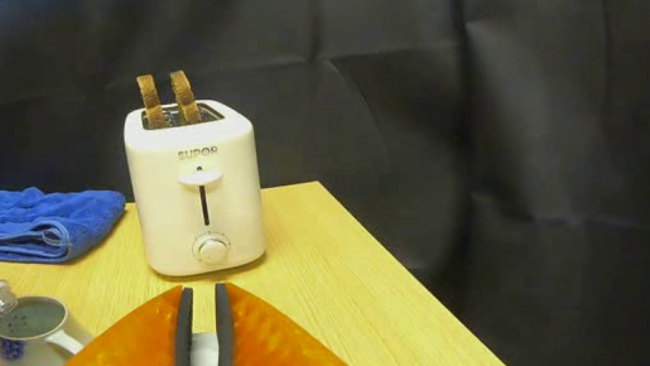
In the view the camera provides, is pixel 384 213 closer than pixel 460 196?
No

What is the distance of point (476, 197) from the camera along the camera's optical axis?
0.552m

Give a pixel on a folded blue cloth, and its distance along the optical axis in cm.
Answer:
(46,217), 38.3 cm

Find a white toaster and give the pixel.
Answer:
[197,193]

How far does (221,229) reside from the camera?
366 mm

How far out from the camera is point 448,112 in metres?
0.551

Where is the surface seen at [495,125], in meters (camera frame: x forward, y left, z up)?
(0.498, -0.230, 0.073)

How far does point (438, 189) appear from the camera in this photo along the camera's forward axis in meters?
0.599

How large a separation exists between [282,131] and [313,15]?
0.209 metres

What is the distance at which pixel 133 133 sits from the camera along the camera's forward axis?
0.350 m

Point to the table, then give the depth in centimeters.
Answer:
[374,332], 29.3 centimeters

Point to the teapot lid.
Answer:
[203, 359]

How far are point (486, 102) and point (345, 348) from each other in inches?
15.23

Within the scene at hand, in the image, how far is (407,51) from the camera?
54.9 cm

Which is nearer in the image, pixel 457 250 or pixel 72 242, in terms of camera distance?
pixel 72 242

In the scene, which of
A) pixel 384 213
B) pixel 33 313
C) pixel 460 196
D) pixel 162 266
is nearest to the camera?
pixel 33 313

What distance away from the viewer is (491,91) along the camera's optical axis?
0.488 m

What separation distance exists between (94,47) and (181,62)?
0.128 metres

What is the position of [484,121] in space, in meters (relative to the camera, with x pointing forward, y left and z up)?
(0.511, -0.219, 0.081)

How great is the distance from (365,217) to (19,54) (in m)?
0.602

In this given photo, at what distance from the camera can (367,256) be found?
1.349ft
